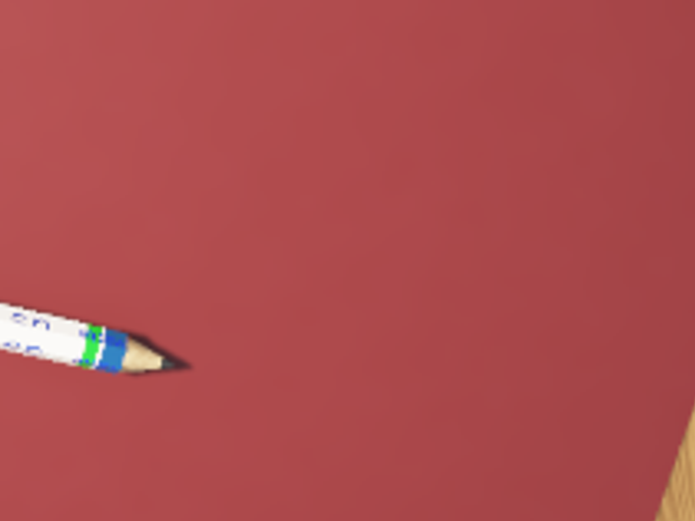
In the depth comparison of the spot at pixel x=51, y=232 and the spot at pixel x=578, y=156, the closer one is the spot at pixel x=51, y=232.
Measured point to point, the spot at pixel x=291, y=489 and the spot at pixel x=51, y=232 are 8.4 centimetres apart.
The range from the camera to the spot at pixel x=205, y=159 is 21.4 centimetres.
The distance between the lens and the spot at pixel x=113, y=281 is 21.3 centimetres.
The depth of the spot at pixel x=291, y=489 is 23.7 centimetres.
